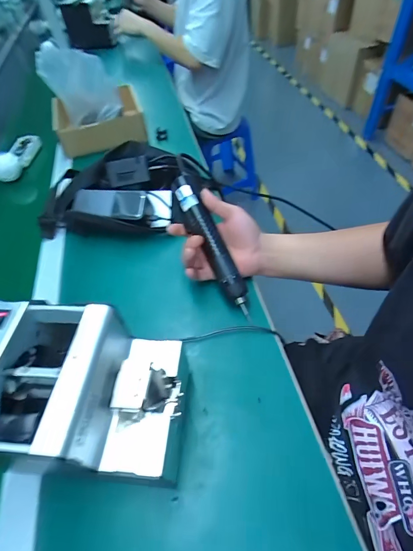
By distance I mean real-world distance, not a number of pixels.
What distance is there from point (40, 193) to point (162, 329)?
0.515 metres

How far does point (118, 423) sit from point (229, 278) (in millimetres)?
219

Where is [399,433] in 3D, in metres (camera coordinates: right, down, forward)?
(0.201, 0.164, 0.320)

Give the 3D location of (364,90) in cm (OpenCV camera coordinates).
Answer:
(102.4, -119.8, 199.5)

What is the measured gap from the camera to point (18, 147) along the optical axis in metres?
0.772

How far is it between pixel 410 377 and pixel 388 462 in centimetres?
11.0

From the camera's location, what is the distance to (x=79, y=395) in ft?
0.784

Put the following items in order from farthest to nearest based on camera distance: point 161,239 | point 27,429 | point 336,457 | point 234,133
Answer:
1. point 234,133
2. point 161,239
3. point 336,457
4. point 27,429

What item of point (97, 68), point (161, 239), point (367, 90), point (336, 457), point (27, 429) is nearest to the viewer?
point (27, 429)

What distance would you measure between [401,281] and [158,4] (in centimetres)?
163.0

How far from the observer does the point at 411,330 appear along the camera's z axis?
0.931ft

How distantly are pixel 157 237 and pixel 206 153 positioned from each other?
4.198 ft

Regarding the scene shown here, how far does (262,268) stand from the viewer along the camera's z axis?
45.3cm

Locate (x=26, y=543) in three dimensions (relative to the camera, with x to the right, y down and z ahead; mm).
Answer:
(-208, 308, 354)

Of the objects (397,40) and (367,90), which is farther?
(367,90)

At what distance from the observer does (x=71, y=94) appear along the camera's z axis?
791 mm

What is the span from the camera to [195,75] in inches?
52.94

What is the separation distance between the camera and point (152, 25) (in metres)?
1.093

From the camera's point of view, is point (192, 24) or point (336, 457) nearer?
point (336, 457)

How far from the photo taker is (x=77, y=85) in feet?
2.515

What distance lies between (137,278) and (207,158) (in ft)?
4.317

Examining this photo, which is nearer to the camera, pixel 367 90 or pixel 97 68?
pixel 97 68

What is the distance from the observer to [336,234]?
46.8 cm
